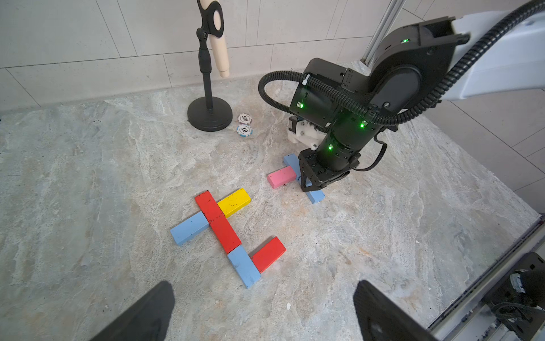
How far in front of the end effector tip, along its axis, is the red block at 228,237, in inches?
7.6
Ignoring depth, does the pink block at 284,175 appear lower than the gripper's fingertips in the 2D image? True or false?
false
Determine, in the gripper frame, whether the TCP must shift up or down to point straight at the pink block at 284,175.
down
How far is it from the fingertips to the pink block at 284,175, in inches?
13.1
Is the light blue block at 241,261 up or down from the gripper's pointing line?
down
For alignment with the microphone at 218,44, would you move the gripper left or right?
left
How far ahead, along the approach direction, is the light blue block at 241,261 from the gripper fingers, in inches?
6.4
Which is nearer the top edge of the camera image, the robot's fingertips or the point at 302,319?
the robot's fingertips
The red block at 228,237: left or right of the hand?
left
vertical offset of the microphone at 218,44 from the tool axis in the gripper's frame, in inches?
5.6 up
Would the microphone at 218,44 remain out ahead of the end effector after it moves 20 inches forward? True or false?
false
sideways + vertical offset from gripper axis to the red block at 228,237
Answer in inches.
2.5 to the left, then 5.9 down
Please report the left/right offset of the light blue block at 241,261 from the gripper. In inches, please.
1.5 to the left
